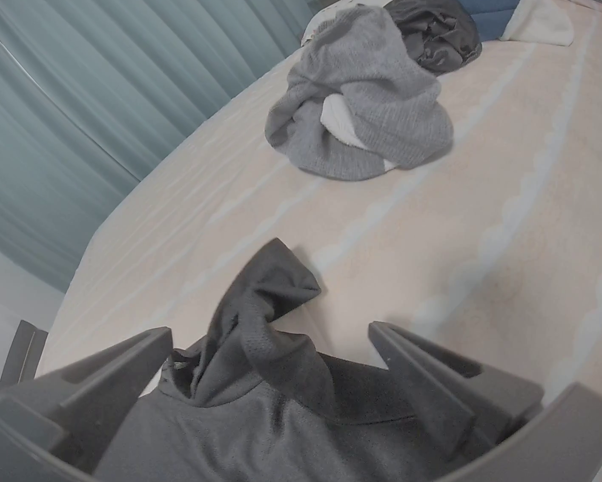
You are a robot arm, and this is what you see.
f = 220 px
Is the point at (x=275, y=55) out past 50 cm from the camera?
yes
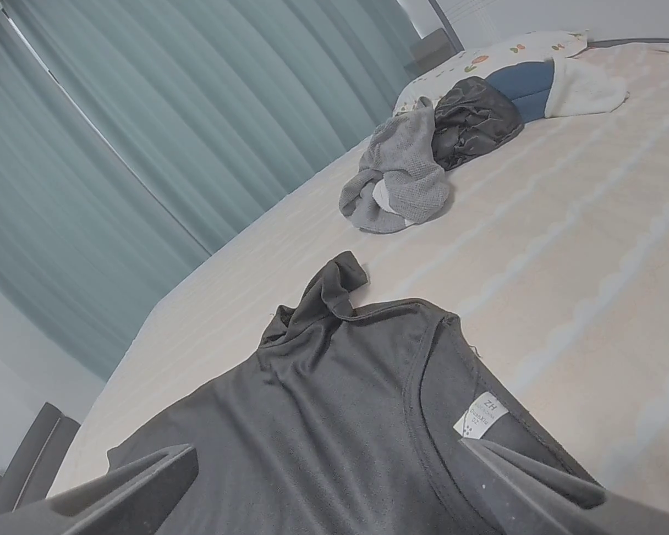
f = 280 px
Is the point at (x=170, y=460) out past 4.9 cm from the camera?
yes
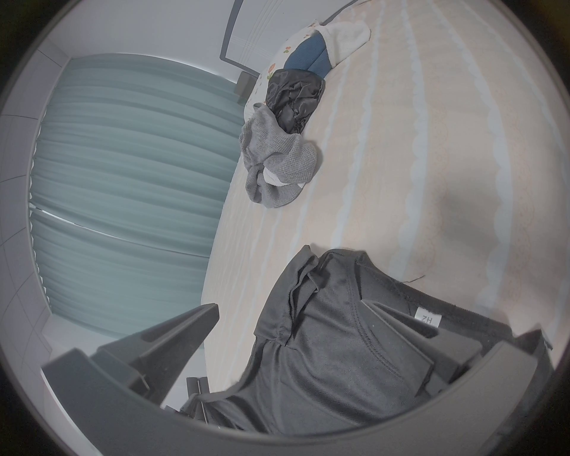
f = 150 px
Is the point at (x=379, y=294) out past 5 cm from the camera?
yes
